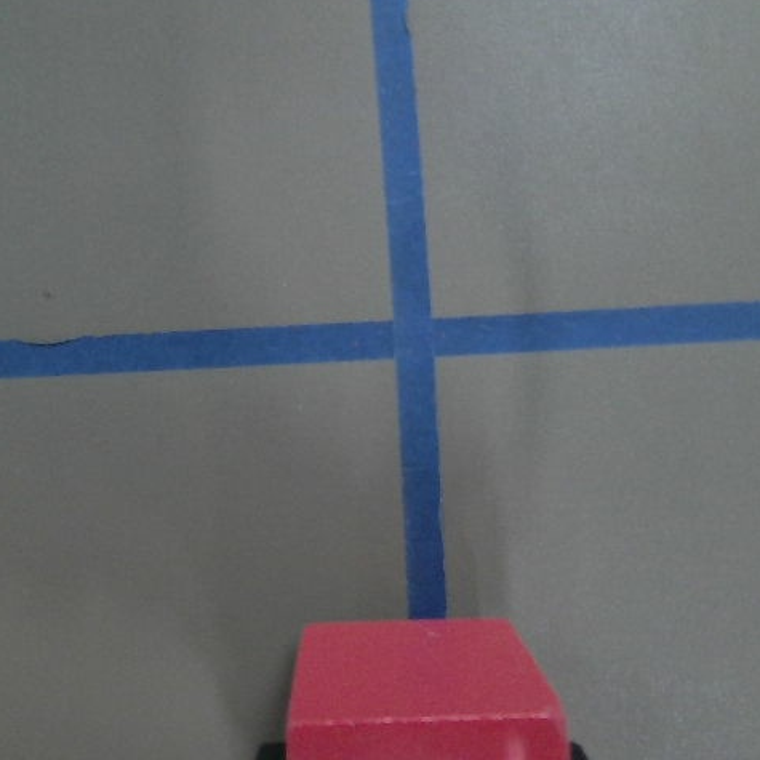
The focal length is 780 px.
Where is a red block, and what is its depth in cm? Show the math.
Pixel: (384, 688)
Edge pixels: (293, 689), (552, 689)
Apparent span = 552 − 293 = 259 px
Actual span ≈ 4.9 cm
Distance = focal length × actual span / apparent span = 780 × 4.9 / 259 = 14.8 cm
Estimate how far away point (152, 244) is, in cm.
20.4
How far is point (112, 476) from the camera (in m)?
0.203
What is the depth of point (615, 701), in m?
0.200
